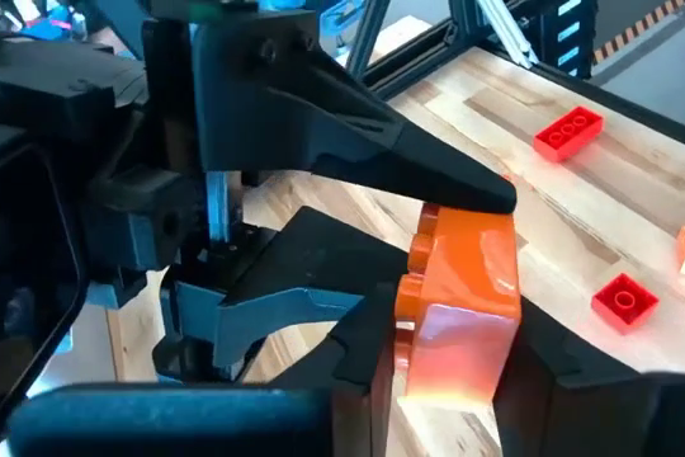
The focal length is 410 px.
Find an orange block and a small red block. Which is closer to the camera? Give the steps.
Orange block: pixel (457, 293), depth ≈ 8.2 cm
Small red block: pixel (567, 135), depth ≈ 41.4 cm
Compare the depths: 8.2 < 41.4
Answer: orange block
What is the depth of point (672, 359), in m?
0.282
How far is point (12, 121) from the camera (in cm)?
9.1
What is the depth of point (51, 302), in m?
0.102
